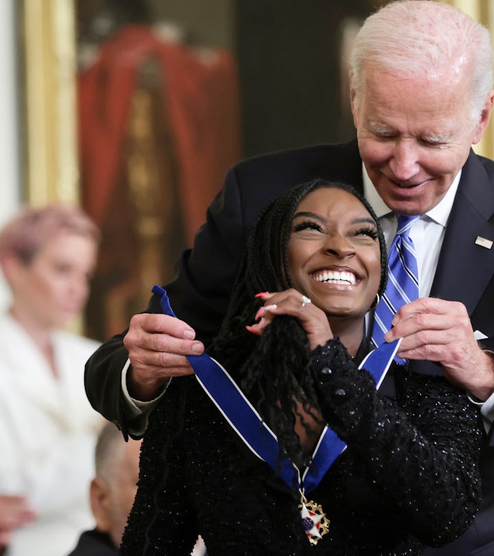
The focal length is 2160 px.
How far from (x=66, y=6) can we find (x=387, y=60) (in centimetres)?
842

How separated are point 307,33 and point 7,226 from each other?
2.13 m

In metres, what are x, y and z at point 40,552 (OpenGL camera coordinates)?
(-1.05, -1.40, -10.96)

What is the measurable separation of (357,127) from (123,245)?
25.9 ft

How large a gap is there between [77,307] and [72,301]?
70mm

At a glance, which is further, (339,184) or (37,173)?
(37,173)

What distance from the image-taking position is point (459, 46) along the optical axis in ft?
17.2

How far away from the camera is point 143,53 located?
13.3 meters

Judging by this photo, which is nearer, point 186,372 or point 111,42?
point 186,372

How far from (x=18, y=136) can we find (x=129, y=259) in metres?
1.00

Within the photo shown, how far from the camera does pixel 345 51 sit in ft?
41.1

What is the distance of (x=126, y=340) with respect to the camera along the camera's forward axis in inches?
184

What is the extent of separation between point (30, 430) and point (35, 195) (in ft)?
6.00

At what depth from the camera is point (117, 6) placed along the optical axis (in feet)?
43.5

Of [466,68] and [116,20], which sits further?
[116,20]

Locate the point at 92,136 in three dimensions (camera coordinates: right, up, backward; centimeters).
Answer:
(-94, 87, -1321)

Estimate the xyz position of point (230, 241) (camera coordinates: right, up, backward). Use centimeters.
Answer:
(-4, 9, -564)

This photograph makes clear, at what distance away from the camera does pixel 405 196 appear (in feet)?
17.0

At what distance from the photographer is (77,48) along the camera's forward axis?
13.3 m

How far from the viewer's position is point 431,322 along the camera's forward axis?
4344mm

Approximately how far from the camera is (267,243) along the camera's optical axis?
180 inches
